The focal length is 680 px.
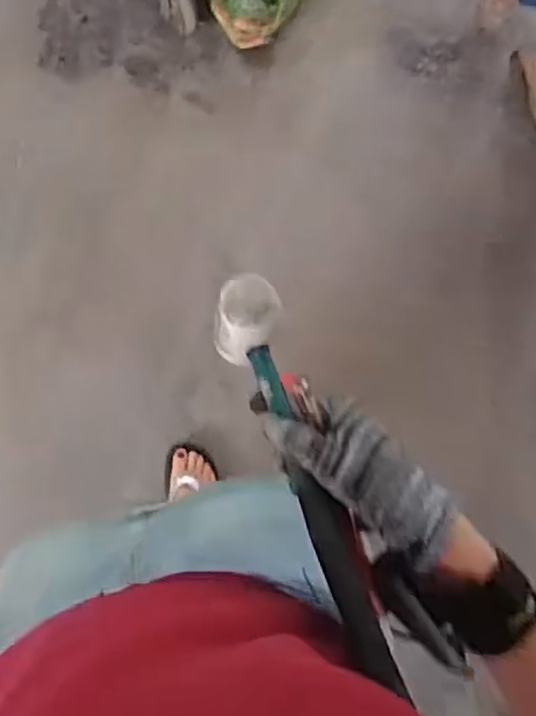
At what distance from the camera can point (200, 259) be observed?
143.2 centimetres

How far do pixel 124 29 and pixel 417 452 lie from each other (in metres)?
1.221

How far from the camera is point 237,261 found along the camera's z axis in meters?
1.460

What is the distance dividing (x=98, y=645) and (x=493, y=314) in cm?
135.3

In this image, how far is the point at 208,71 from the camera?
145.0 centimetres

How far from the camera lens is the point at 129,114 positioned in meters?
1.423

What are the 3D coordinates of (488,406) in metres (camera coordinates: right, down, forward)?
(0.465, 0.074, 1.709)

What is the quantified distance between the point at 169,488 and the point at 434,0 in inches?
47.26

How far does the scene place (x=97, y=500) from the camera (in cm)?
136.8

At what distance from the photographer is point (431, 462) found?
1833 mm

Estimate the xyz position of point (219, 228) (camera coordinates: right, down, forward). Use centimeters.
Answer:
(-10.6, -28.3, 144.7)

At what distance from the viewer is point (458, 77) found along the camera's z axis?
1592mm

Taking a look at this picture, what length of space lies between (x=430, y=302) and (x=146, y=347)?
0.694m

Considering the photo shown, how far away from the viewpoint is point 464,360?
1.703 m

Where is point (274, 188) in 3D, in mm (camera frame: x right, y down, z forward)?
(13, -380, 1496)

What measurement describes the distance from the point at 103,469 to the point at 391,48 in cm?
113.5

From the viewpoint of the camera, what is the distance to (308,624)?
0.480 metres

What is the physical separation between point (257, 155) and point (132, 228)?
0.325 m
